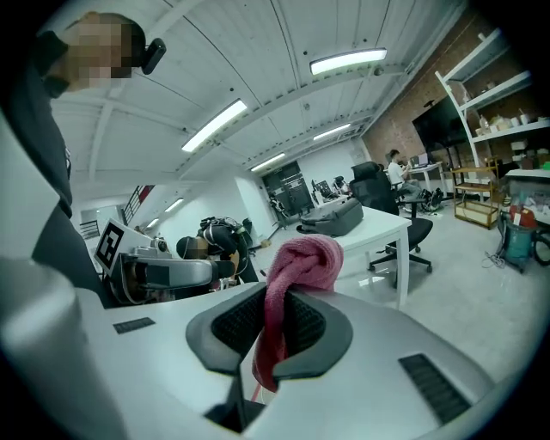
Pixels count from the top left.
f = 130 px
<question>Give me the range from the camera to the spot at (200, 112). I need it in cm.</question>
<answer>In this image, the depth of the spot at (200, 112) is roughly 161.7 centimeters.</answer>
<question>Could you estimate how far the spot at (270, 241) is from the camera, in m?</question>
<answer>The depth of the spot at (270, 241) is 4.102 meters.</answer>
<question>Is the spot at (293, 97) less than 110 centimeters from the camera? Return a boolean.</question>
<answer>false</answer>
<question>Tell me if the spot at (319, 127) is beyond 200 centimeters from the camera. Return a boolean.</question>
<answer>true</answer>
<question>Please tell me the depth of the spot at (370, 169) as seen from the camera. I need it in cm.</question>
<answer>In camera coordinates, the spot at (370, 169) has a depth of 119.3 centimeters.</answer>
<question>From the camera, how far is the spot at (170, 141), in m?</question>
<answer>The estimated depth of the spot at (170, 141) from the camera is 1.884 meters.</answer>
